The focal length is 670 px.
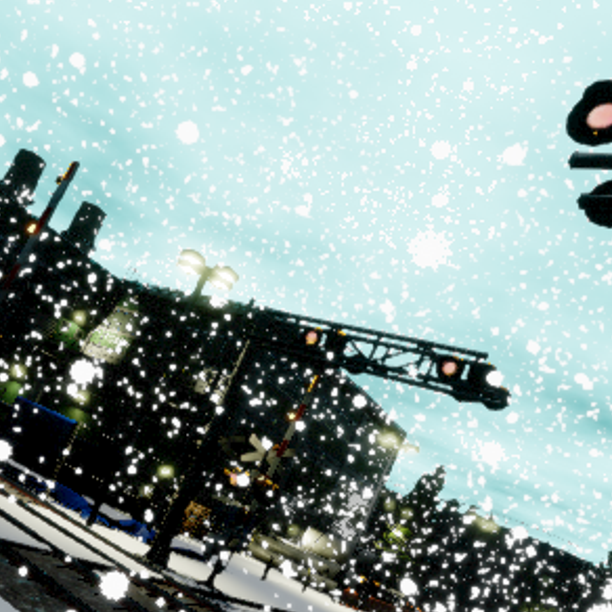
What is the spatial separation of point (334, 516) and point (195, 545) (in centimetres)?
2319

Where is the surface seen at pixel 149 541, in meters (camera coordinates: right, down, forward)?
(-5.84, 8.87, 23.54)

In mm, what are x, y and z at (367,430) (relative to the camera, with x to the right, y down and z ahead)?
(4758, 10740, 56835)

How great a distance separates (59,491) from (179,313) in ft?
76.3

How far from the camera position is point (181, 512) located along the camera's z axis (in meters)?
19.8

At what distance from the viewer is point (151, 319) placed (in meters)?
48.4

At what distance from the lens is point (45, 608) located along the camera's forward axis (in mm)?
10077

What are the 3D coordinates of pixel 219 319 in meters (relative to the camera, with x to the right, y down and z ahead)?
(-6.15, 1.16, 45.49)

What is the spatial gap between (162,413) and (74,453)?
25.7 feet

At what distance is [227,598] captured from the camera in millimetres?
20143

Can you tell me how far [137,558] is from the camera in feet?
59.6

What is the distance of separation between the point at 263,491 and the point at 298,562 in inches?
993

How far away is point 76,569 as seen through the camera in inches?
532

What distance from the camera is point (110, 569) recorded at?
15662 mm

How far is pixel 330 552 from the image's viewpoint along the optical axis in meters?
48.0

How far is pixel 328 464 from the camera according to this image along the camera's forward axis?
52.3m
